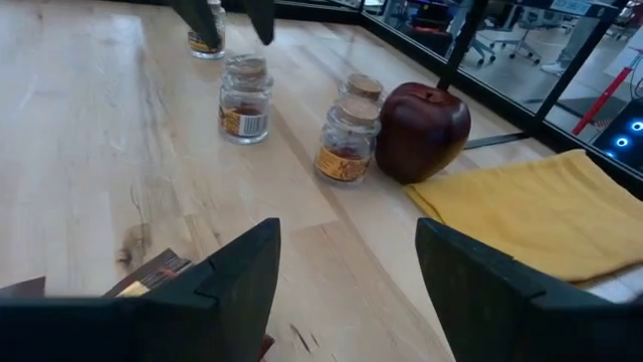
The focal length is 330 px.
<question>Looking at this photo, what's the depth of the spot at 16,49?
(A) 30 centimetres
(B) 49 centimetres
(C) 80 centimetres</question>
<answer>(A)</answer>
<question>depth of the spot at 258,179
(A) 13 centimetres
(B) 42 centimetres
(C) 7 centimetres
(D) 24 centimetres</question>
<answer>(D)</answer>
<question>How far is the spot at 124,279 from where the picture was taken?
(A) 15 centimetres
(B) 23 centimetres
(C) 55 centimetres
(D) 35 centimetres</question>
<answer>(A)</answer>
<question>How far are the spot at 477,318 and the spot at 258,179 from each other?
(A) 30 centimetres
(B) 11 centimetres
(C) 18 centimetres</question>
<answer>(C)</answer>
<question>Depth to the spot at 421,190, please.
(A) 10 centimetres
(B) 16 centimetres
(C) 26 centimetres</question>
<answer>(C)</answer>
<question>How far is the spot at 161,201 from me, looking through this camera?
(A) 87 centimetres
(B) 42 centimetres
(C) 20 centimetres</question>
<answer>(C)</answer>
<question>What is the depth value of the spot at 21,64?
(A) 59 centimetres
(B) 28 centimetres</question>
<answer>(B)</answer>
